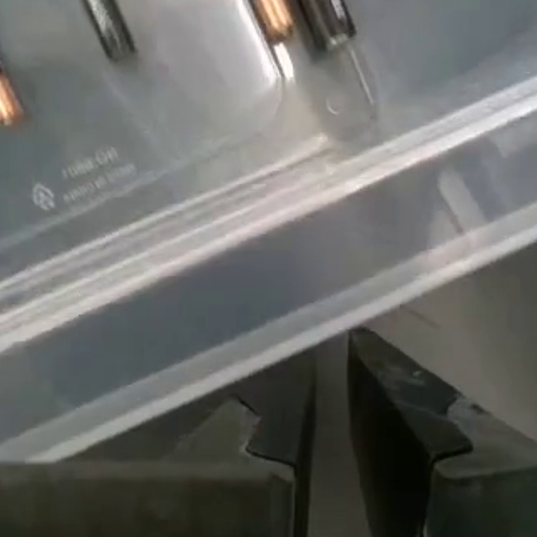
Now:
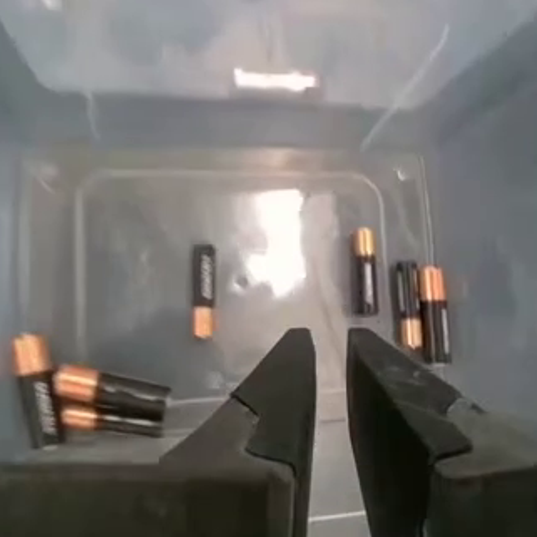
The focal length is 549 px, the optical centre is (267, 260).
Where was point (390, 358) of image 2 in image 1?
on the gripper
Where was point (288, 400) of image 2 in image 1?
on the gripper
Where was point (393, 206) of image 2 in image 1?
out of view
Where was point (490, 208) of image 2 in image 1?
out of view
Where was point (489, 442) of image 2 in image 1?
on the gripper
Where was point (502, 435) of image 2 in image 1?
on the gripper
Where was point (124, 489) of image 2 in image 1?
on the gripper
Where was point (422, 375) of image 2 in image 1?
on the gripper
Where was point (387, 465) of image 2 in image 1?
on the gripper
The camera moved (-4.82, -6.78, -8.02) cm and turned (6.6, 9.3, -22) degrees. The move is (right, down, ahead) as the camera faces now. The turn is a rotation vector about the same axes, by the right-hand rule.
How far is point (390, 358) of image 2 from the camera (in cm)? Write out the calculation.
Match in image 1: it moves with the camera, so can't triangulate
Depth by eye ≈ 9.0 cm
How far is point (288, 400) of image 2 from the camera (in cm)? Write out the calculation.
Match in image 1: it moves with the camera, so can't triangulate
Depth by eye ≈ 7.4 cm
